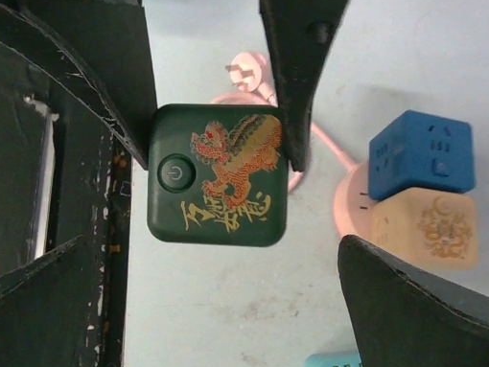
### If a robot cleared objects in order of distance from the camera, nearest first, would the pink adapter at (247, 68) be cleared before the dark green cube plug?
No

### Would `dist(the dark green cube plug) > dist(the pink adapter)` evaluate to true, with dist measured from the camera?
No

